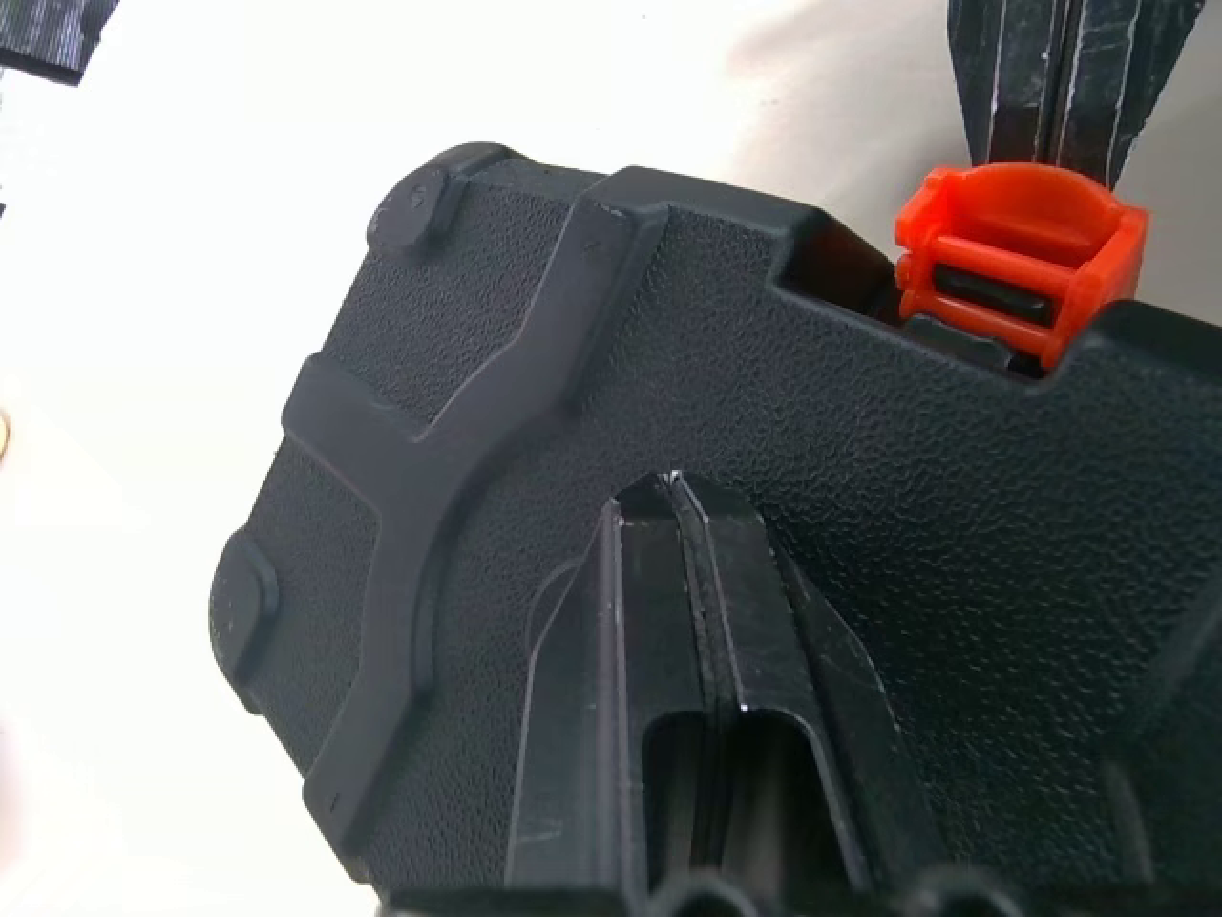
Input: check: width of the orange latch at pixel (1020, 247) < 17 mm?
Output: no
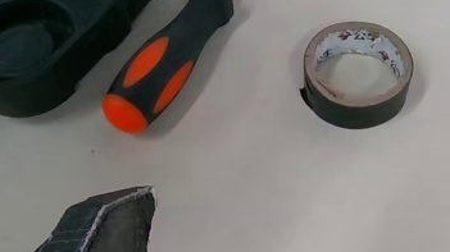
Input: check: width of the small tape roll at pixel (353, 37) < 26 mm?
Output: no
